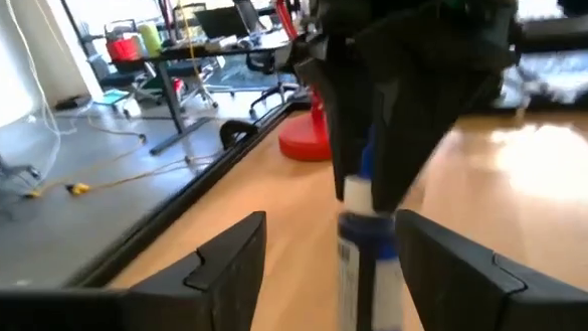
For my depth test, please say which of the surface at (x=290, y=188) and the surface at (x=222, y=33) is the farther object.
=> The surface at (x=222, y=33)
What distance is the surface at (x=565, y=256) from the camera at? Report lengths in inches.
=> 11.1 inches
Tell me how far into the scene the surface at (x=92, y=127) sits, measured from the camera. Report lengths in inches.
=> 156.3 inches
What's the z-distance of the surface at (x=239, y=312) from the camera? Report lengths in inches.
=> 3.1 inches
